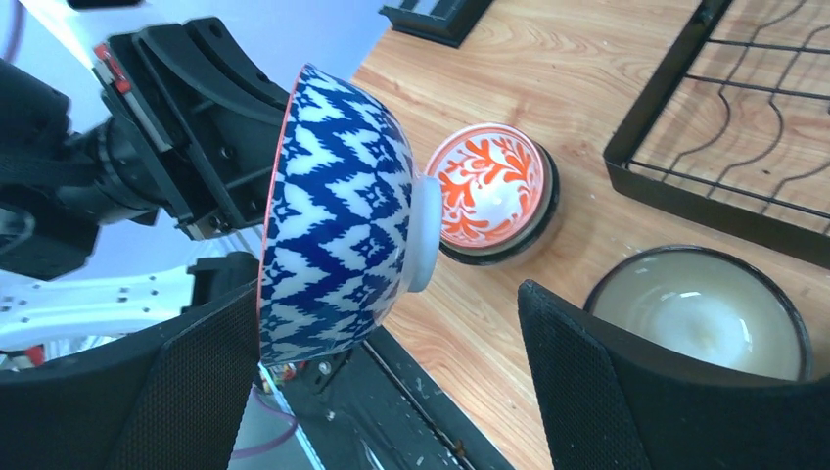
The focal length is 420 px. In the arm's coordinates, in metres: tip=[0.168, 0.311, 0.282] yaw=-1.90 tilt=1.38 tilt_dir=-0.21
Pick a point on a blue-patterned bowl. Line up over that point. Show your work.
Blue-patterned bowl: pixel (352, 215)
Spot straight below the gripper: (394, 287)
Gap right in the image ~ 0.010 m (measured in the arm's xy plane; from this camera angle, the point appears left of the landing spot)
Gap up in the image ~ 0.008 m
Image right, in the arm's axes = (cos(yaw), sin(yaw)) = (cos(-1.90), sin(-1.90)) = (-0.323, -0.946)
Image up, in the arm's axes = (-sin(yaw), cos(yaw)) = (0.946, -0.323)
Move = gap right * image right + gap up * image up = 0.010 * (-0.323, -0.946) + 0.008 * (0.946, -0.323) = (0.004, -0.012) m
New position = tip + move = (0.168, 0.311) + (0.004, -0.012) = (0.172, 0.299) m
Length of the move = sqrt(0.004**2 + (-0.012)**2) = 0.013 m
Lined up already (within 0.02 m)? 0.013 < 0.02, so yes
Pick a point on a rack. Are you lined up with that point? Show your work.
Rack: pixel (718, 147)
Spot straight below the gripper: (394, 287)
Gap right in the image ~ 0.150 m
Gap up in the image ~ 0.178 m
Image right, in the arm's axes = (cos(yaw), sin(yaw)) = (cos(-1.90), sin(-1.90)) = (-0.323, -0.946)
Image up, in the arm's axes = (-sin(yaw), cos(yaw)) = (0.946, -0.323)
Move = gap right * image right + gap up * image up = 0.150 * (-0.323, -0.946) + 0.178 * (0.946, -0.323) = (0.120, -0.199) m
New position = tip + move = (0.168, 0.311) + (0.120, -0.199) = (0.288, 0.112) m
Length of the move = sqrt(0.120**2 + (-0.199)**2) = 0.232 m
Lined up (within 0.02 m)? 0.232 >= 0.02, so no
